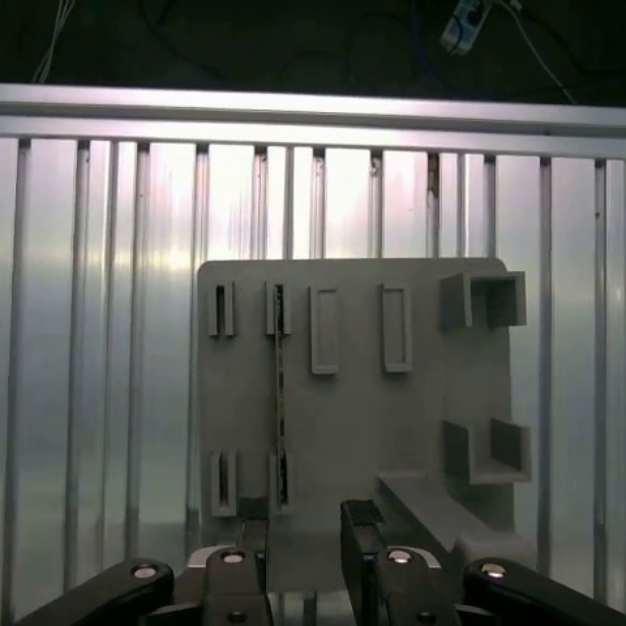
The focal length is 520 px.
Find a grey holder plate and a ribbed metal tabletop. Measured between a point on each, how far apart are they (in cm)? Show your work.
Grey holder plate: at (357, 431), depth: about 33.8 cm
Ribbed metal tabletop: at (54, 327), depth: about 34.1 cm
Gap across the image: about 21.1 cm
Depth gap = 34.1 - 33.8 = 0.3 cm
Straight-line distance = sqrt(gap across the image^2 + depth gap^2) = sqrt(21.1^2 + 0.3^2) = 21.1 cm
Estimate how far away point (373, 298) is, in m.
0.341
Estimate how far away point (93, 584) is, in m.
0.104
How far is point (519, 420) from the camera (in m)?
0.348
